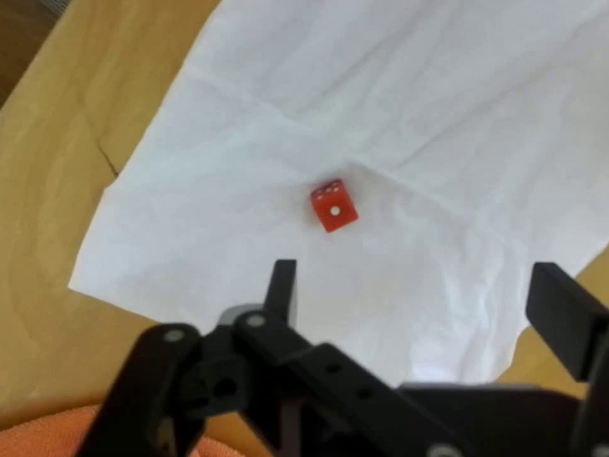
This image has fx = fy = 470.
Would you mind estimating how wide the red die near x=332, y=204 is (centimetres)? Leave out the unit.
1.5
